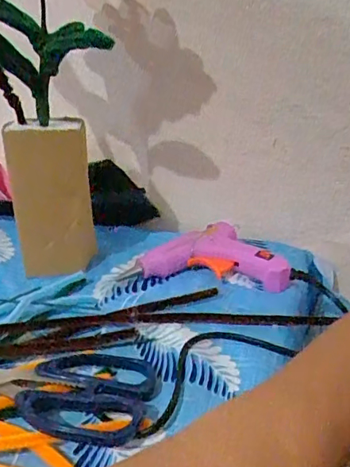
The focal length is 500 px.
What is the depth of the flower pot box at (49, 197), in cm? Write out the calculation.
Edge pixels: (38, 120), (55, 275)
Real span ≈ 14.2 cm
Span in pixels = √((55 - 38)² + (275 - 120)²) = 156 px
Depth = focal length · real span / span in pixels = 500 · 14.2 / 156 = 45.5 cm
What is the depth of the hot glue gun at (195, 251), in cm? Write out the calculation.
Edge pixels: (121, 274), (286, 288)
Real span ≈ 14.9 cm
Span in pixels = √((286 - 121)² + (288 - 274)²) = 166 px
Depth = focal length · real span / span in pixels = 500 · 14.9 / 166 = 44.9 cm
